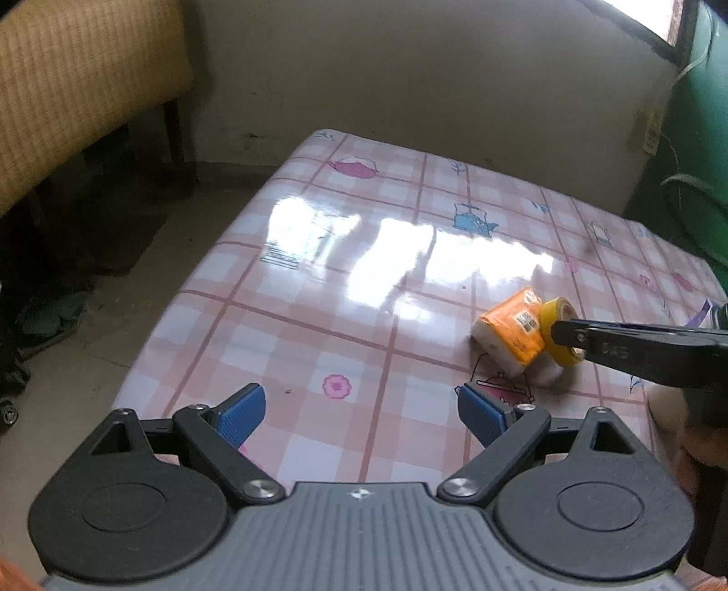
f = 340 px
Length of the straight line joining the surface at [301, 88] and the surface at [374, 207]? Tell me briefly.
80.8 cm
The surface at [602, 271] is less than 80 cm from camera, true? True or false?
true
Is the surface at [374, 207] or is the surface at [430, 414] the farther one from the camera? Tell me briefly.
The surface at [374, 207] is further away.
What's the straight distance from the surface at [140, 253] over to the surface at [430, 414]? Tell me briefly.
Close to 99.1 cm.
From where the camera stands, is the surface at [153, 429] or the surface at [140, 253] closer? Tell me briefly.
The surface at [153, 429] is nearer the lens.
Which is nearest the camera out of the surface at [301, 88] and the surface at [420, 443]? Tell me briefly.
The surface at [420, 443] sits closer.
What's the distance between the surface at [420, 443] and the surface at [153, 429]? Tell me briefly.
Best guess: 15.8 cm.
